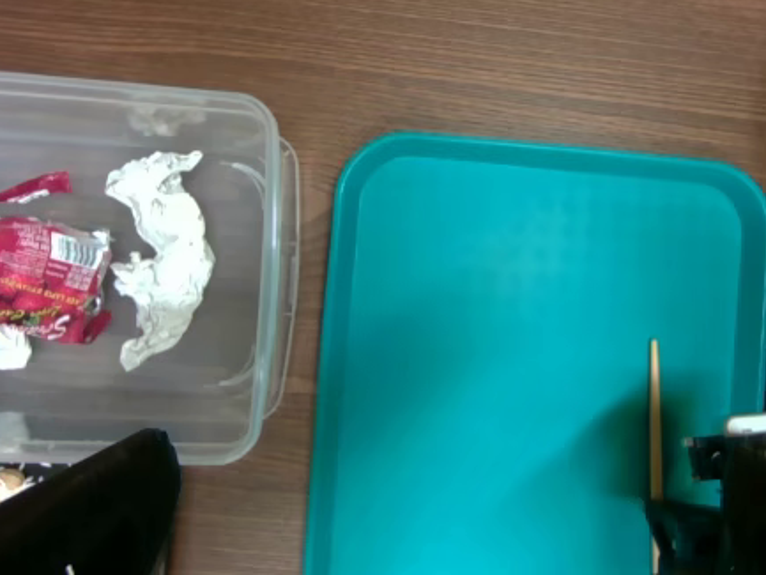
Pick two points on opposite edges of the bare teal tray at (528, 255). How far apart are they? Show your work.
Physical span ≈ 30.5 cm
Edge pixels: (322, 351), (763, 384)
Apparent span = √((763 - 322)² + (384 - 351)²) = 442 px
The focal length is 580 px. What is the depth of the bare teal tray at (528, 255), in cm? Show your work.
Depth = focal length · physical span / apparent span = 580 · 30.5 / 442 = 40.0 cm
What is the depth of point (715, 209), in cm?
41.1
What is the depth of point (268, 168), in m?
0.29
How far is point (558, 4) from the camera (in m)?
0.41
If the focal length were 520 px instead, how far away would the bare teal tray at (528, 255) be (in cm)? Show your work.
Depth = focal length · physical span / apparent span = 520 · 30.5 / 442 = 35.9 cm
